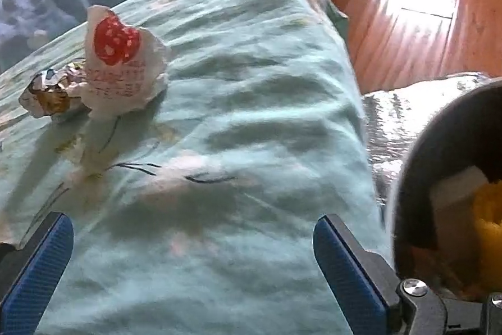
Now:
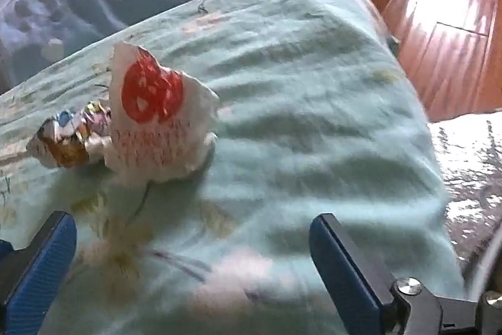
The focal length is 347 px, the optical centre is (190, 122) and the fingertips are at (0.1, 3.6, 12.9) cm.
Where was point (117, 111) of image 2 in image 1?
[90, 56]
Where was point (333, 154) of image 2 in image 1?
[255, 79]
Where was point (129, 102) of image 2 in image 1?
[99, 48]
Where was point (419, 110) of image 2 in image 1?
[330, 45]
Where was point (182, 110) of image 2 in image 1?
[139, 53]
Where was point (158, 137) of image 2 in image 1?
[122, 74]
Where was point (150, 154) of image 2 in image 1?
[116, 88]
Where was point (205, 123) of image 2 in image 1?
[158, 65]
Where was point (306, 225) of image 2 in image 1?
[233, 128]
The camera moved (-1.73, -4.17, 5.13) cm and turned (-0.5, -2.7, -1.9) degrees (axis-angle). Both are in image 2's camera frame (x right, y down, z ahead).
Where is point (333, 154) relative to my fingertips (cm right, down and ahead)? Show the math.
Match in image 1: (255, 79)
Lens distortion: small
With the camera's turn undone = (255, 79) rotated by (0.5, 2.7, 1.9) degrees = (274, 78)
Parallax in y = 78 − 154 = -76 px
Pixels from centre = 78 − 122 = -44 px
Depth = (focal length × move down − pixels from centre × move ahead) / parallax = (347 × (-4.17) − (-44) × 5.13) / (-76) = (-1446.99 − (-225.72)) / (-76) = -1221.27 / (-76) = 16.1 cm
Right of the camera ≈ 7.1 cm
Down from the camera ≈ 1.6 cm
From the fingertips = (right, down, depth) − fingertips = (7.1, 1.6, 16.1) − (0.1, 3.6, 12.9) = (7.0, -2.0, 3.2) cm
Between the fingers? no
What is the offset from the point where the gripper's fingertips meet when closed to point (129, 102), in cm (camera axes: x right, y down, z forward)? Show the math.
Match in image 1: (99, 48)
Lens distortion: small
With the camera's turn undone = (99, 48) rotated by (0.5, 2.7, 1.9) degrees = (119, 43)
Parallax in y = 43 − 102 = -59 px
Pixels from centre = 43 − 122 = -79 px
Depth = (focal length × move down − pixels from centre × move ahead) / parallax = (347 × (-4.17) − (-79) × 5.13) / (-59) = (-1446.99 − (-405.27)) / (-59) = -1041.72 / (-59) = 17.7 cm
Right of the camera = (x − centre x) × depth / focal length = (129 − 190) × 17.7 / 347 = -3.1 cm
Down from the camera = (y − centre y) × depth / focal length = (102 − 122) × 17.7 / 347 = -1.0 cm
From the fingertips = (right, down, depth) − fingertips = (-3.1, -1.0, 17.7) − (0.1, 3.6, 12.9) = (-3.2, -4.6, 4.8) cm
Between the fingers? no
